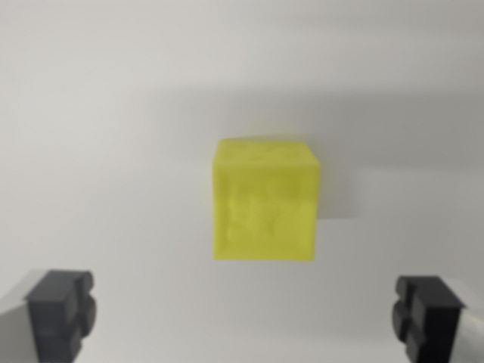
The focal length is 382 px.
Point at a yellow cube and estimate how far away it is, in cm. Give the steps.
Position in the image: (265, 200)
Opposite edges: (213, 198), (319, 200)
Apparent size = √((319 - 213)² + (200 - 198)²) = 106 px
Actual size ≈ 5.3 cm
Depth = focal length × actual size / apparent size = 382 × 5.3 / 106 = 19.1 cm
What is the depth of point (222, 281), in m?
0.265
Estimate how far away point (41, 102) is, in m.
0.232
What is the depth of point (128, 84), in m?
0.228
